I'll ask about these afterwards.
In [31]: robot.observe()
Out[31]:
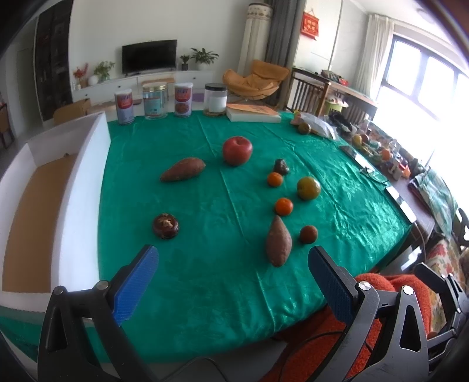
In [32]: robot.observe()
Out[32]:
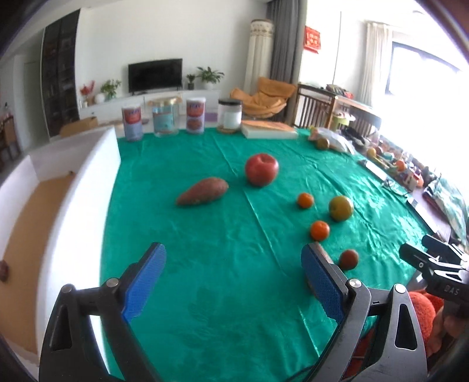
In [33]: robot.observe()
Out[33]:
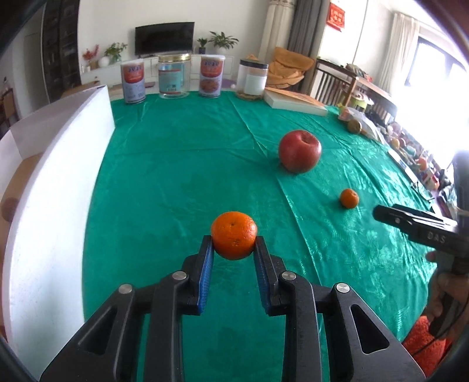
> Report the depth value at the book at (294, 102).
17.7 in
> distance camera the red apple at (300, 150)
9.3 in
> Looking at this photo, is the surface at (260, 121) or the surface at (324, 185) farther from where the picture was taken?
The surface at (260, 121)
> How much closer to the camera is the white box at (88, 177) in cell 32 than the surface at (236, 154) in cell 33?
3.2 in
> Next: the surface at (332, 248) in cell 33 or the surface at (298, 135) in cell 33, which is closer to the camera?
The surface at (332, 248) in cell 33
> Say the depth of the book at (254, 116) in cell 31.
24.1 in
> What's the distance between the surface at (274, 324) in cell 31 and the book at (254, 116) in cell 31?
24.4 in
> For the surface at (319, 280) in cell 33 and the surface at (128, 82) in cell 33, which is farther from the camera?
The surface at (128, 82) in cell 33
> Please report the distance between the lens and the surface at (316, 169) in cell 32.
18.1 in
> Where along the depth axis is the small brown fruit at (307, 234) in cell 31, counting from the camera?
10.6 in
